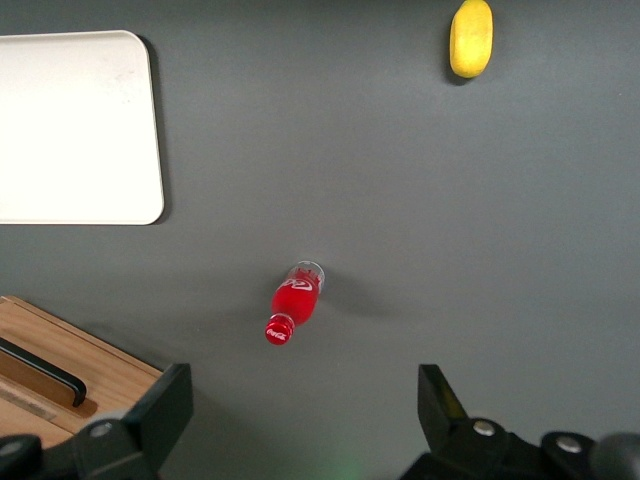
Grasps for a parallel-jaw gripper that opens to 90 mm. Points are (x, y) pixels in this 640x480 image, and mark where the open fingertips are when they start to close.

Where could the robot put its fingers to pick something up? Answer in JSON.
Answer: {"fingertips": [[262, 313], [303, 331]]}

